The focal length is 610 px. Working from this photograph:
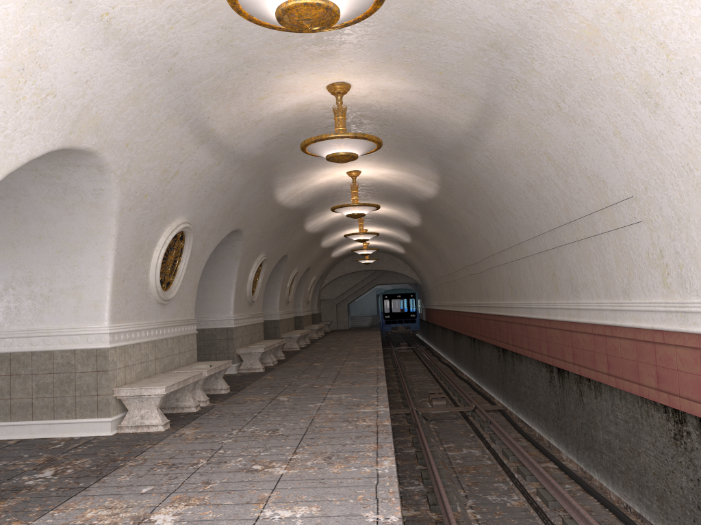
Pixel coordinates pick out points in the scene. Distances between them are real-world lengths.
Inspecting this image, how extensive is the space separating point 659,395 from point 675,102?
2.75 m

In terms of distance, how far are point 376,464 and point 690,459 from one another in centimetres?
274

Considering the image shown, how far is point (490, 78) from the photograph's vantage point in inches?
243

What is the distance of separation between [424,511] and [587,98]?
4.65m

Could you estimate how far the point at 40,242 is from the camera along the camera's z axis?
6786 millimetres

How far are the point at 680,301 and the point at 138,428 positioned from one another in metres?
5.67

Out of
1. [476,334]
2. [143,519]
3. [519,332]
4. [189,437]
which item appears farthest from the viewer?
[476,334]

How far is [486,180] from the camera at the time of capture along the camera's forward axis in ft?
30.5

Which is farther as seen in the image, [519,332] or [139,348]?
[519,332]

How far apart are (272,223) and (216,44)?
795 cm

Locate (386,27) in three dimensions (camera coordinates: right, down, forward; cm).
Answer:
(34, -226, 581)

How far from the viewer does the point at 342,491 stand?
14.2 ft

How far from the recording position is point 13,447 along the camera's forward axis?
20.9 feet

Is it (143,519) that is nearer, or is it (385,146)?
(143,519)

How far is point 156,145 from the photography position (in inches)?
258

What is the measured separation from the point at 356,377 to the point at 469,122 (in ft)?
17.5

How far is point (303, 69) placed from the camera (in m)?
6.78

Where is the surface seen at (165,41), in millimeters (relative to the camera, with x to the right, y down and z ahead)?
(-1566, -1873, 5133)

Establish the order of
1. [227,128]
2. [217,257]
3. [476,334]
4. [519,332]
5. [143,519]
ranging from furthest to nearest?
1. [476,334]
2. [217,257]
3. [519,332]
4. [227,128]
5. [143,519]

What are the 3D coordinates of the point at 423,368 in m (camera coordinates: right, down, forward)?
(2.70, 3.92, 22.50)

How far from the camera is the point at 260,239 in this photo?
44.2 feet

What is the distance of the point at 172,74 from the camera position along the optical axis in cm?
567

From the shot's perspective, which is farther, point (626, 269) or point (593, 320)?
point (593, 320)
